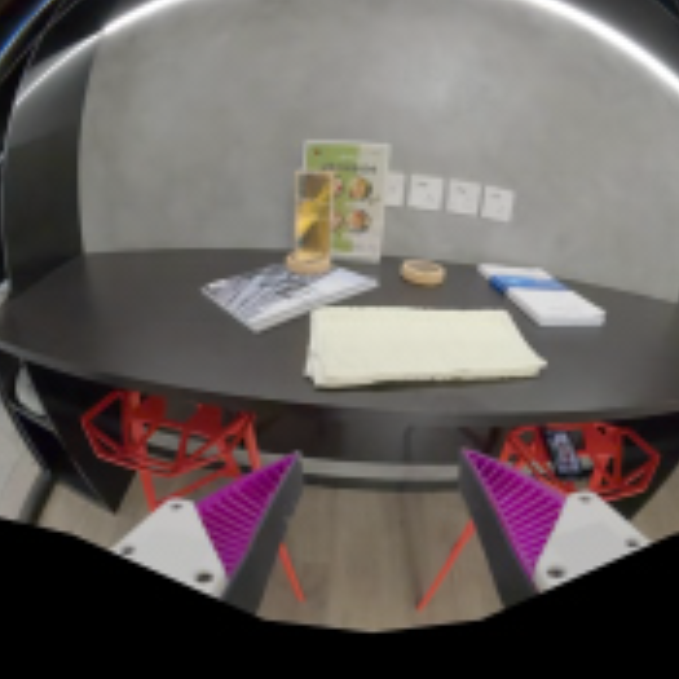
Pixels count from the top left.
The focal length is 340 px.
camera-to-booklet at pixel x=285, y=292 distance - 25.5 inches.
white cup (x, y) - Not found.
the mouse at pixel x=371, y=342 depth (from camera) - No mouse in this image.
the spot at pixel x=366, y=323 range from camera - 21.1 inches.
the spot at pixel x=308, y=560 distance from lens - 43.1 inches.
